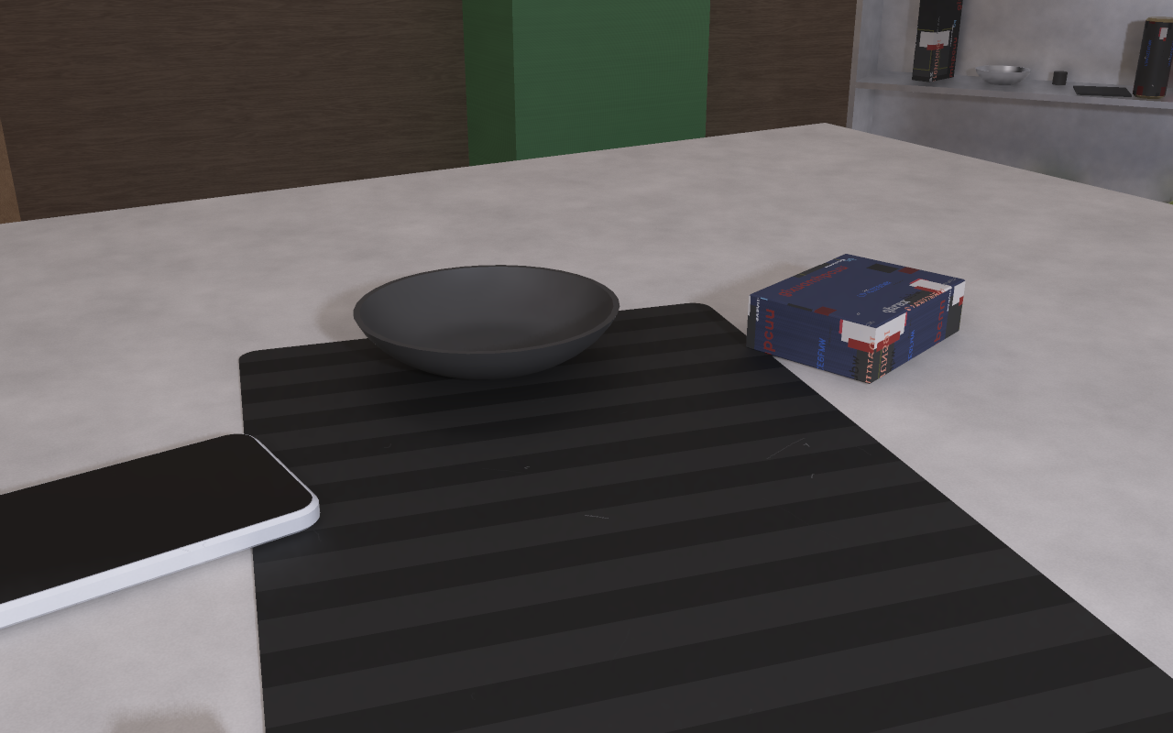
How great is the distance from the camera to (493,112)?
113.23 inches

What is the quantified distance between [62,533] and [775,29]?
310.4 centimetres

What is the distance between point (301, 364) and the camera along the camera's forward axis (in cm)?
52.6

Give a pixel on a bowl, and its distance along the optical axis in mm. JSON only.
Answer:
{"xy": [487, 319], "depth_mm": 566}

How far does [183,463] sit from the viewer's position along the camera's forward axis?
0.42m

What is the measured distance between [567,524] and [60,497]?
0.18 metres

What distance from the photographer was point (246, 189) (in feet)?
9.55

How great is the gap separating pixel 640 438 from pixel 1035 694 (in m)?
0.19

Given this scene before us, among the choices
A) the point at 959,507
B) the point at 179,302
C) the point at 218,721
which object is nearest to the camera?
the point at 218,721

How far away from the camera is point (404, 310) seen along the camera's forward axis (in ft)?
1.81

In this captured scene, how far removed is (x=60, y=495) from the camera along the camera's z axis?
1.293 feet

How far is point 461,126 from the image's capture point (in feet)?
9.94

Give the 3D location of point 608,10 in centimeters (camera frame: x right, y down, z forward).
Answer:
(5.6, -88.7, 280.5)

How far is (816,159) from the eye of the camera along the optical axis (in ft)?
3.08

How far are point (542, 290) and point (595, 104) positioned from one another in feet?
7.83

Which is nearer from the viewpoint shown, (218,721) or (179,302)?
(218,721)

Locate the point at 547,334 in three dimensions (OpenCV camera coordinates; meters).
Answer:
(-0.019, -0.015, 0.549)

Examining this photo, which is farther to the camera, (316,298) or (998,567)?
(316,298)
